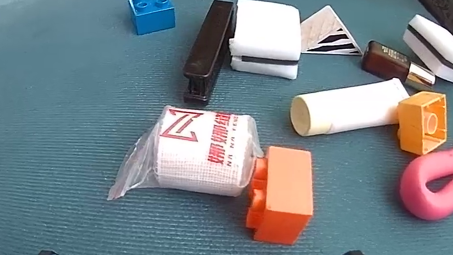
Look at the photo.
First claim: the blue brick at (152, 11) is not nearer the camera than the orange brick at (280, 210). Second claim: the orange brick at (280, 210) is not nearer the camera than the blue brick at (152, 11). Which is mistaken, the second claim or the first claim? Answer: The second claim.
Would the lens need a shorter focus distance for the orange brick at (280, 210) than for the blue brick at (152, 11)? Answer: Yes.
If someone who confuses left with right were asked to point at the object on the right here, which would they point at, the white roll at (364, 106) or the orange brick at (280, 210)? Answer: The orange brick.
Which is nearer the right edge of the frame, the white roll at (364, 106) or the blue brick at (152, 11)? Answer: The white roll.
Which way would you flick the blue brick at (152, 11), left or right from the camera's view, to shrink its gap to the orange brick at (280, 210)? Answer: Right.
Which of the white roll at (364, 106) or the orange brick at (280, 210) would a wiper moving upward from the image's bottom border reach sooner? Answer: The orange brick.
